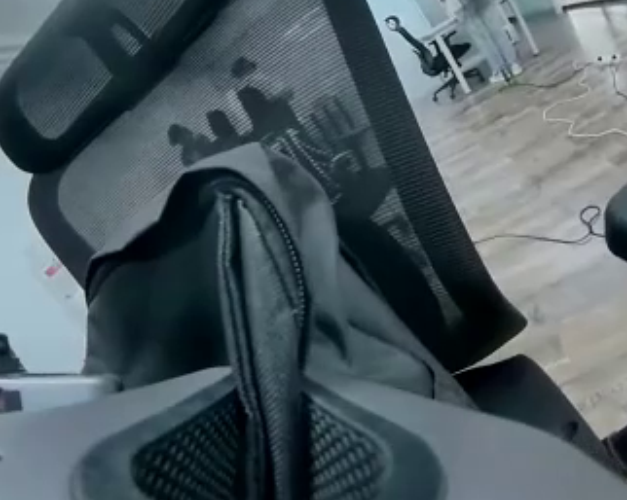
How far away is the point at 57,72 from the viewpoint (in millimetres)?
247

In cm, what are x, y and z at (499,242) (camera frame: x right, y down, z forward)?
(81.5, -2.5, 120.4)

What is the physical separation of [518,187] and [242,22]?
157.8 centimetres

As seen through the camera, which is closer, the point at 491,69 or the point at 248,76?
the point at 248,76

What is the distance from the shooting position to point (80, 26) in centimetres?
23.3

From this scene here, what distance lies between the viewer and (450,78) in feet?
9.764

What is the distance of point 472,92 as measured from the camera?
109.00 inches

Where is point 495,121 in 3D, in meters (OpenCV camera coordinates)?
(1.426, -0.959, 2.003)

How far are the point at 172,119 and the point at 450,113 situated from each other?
310.4 cm

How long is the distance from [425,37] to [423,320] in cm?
357.3

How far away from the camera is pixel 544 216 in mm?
1115

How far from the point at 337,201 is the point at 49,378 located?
279mm

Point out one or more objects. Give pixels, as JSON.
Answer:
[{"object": "bag", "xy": [259, 343]}]

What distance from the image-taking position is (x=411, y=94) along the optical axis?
3.588m

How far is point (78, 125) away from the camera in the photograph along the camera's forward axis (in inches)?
11.19

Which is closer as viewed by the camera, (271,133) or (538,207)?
(271,133)

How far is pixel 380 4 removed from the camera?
331.8 centimetres
